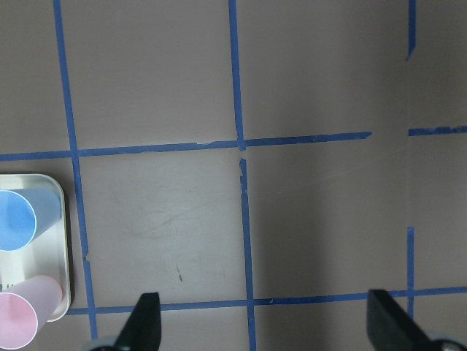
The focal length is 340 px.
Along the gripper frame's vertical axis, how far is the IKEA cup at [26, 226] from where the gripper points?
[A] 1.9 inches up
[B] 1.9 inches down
[B]
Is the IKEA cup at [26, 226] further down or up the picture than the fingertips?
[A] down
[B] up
[B]
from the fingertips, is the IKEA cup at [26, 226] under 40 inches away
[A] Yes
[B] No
[A]
